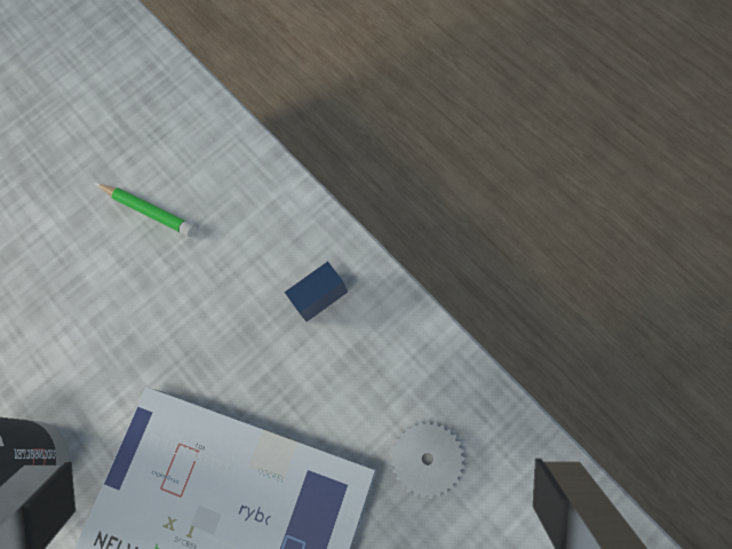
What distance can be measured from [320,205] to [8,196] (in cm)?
24.4

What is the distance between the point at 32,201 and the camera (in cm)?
45.6

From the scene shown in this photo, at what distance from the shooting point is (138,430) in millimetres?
373

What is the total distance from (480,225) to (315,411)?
93.1 cm

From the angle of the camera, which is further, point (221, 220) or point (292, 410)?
point (221, 220)

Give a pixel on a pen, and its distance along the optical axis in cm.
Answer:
(150, 211), 43.4 cm

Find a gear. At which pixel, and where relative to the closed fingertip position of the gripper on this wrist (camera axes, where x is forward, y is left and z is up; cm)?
(432, 472), offset (24.2, -5.4, -7.8)

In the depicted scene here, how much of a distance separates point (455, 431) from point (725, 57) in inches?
52.79

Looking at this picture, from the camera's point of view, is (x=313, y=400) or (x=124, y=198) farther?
(x=124, y=198)

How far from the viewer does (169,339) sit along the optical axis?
1.357 feet

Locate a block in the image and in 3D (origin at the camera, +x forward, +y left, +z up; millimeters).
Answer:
[316,291], at (387, 32, -11)

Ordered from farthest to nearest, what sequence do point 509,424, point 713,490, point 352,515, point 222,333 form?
1. point 713,490
2. point 222,333
3. point 509,424
4. point 352,515

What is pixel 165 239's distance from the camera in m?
0.44

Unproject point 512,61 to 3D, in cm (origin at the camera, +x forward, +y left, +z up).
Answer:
(137.2, -33.9, 49.2)

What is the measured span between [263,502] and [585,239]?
3.402ft

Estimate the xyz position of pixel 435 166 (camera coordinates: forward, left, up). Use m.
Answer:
(1.309, -0.152, 0.238)

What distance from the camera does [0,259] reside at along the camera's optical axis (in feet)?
1.45

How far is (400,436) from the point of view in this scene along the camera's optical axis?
14.70 inches

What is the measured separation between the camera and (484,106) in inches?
52.86

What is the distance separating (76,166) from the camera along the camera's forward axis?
0.46 meters
